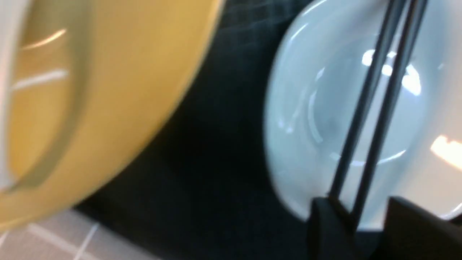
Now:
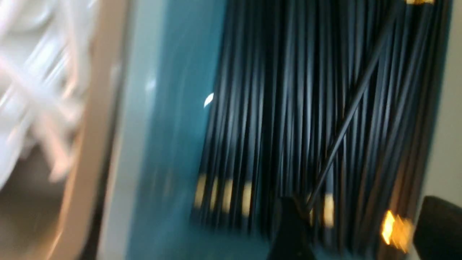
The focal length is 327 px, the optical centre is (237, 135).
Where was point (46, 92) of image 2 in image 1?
out of view
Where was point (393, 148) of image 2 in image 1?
out of view
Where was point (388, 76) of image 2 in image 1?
out of view
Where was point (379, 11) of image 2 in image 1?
out of view
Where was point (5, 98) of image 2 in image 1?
out of view
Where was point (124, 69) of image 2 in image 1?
out of view
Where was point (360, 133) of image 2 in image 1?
out of view
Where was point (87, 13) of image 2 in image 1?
out of view
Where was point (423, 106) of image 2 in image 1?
out of view
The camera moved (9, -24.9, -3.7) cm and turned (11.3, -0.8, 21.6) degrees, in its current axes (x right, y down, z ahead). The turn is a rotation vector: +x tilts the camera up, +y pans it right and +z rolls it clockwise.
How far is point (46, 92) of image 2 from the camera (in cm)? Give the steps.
Same point in image 1: out of view, so can't triangulate
Depth by eye ≈ 19.8 cm
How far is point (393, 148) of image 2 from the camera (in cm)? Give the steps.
Same point in image 1: out of view, so can't triangulate
Depth by eye ≈ 24.8 cm
